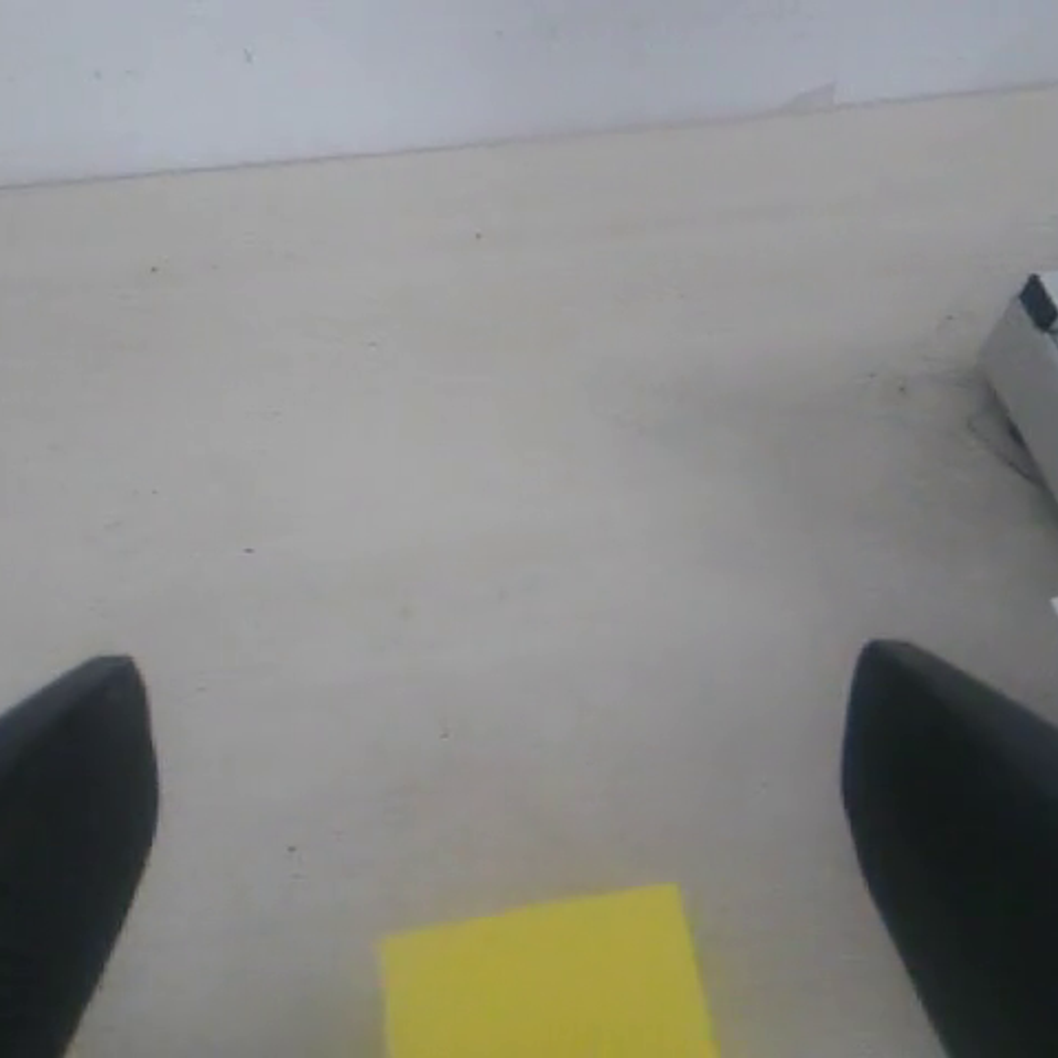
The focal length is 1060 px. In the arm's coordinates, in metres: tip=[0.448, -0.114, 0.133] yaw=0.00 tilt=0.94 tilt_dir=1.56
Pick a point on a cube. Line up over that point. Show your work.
Cube: pixel (549, 984)
Going straight down, the gripper lands at: (462, 922)
Error right in the picture ≈ 0.017 m
Error up in the picture ≈ -0.011 m
Picture right, in the arm's axes = (cos(yaw), sin(yaw)) = (cos(0.00), sin(0.00)) = (1.000, 0.000)
Picture up, in the arm's axes = (-sin(yaw), cos(yaw)) = (0.000, 1.000)
Move = error right × picture right + error up × picture up = 0.017 × (1.000, 0.000) + (-0.011) × (0.000, 1.000) = (0.017, -0.011) m
Goal = tip + move = (0.448, -0.114) + (0.017, -0.011) = (0.465, -0.125) m
Length of the move = √(0.017² + (-0.011)²) = 0.02025 m
Lined up before the move (within 0.02 m)? 0.02025 ≥ 0.02, so no
